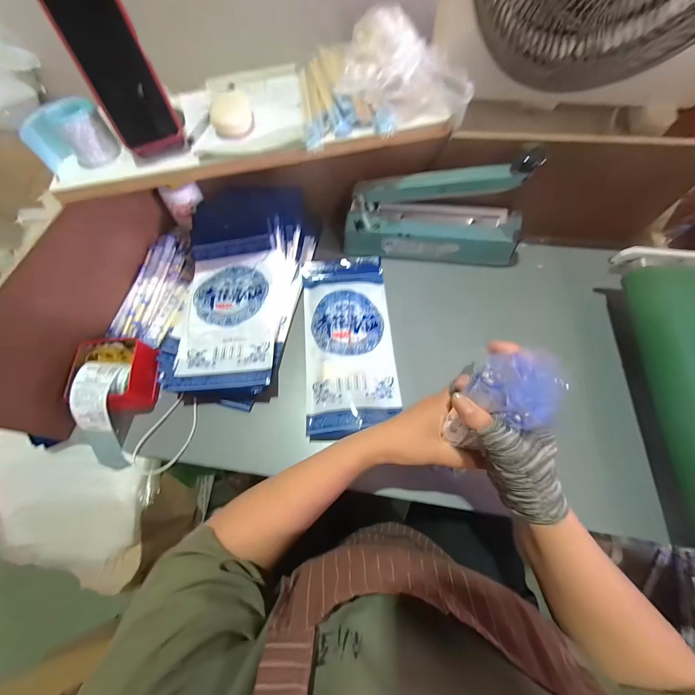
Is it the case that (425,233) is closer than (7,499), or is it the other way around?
(425,233)

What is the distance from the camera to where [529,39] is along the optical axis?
397mm

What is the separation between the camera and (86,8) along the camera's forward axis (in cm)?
33.0

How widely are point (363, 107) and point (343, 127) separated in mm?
42

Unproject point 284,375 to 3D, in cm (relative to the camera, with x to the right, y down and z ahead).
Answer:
(-10.1, 4.5, 47.4)

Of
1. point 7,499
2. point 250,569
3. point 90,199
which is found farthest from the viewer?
point 7,499

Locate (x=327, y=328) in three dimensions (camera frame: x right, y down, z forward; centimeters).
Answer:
(-3.3, -3.1, 47.9)

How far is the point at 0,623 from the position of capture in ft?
3.175

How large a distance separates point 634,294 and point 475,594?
1.538 ft

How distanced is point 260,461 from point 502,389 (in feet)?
1.127

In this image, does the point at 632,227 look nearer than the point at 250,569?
No

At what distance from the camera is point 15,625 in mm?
925

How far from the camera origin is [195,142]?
414 mm

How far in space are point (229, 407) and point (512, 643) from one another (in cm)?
40.4

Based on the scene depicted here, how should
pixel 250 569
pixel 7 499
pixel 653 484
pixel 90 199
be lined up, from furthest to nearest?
pixel 7 499
pixel 90 199
pixel 653 484
pixel 250 569

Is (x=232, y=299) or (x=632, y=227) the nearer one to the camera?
(x=232, y=299)

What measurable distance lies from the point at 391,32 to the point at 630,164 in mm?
586

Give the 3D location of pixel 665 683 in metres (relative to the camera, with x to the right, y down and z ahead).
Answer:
(0.235, 0.248, 0.217)

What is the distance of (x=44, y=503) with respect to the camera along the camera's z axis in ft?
2.117

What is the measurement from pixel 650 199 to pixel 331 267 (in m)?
0.672

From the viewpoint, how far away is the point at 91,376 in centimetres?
42.7

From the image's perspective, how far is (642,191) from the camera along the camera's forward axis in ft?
2.008

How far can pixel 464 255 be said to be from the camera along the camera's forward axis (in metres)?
0.541
